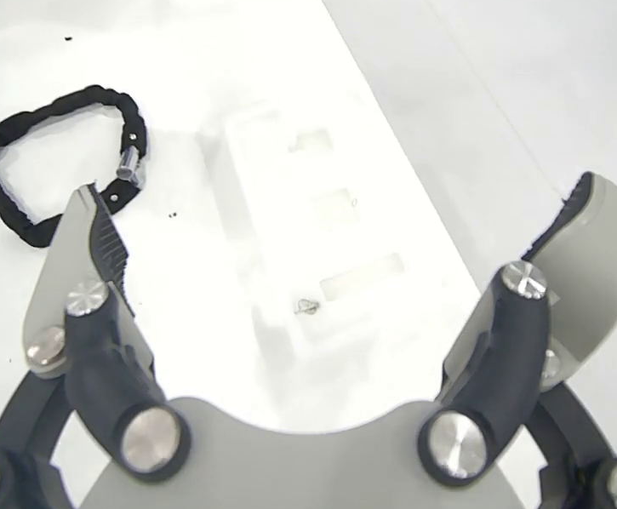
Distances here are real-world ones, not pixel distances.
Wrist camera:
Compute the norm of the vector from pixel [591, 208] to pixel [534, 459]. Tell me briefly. roughly 18.5in
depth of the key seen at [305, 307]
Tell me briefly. Close to 17.9in.
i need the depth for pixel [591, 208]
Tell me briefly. 3.5in.
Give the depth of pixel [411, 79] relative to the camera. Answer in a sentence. Its depth is about 47.4in.
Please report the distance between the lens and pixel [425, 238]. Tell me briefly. Depth: 18.9in.
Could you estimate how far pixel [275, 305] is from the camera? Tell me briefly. Looks like 19.2in.
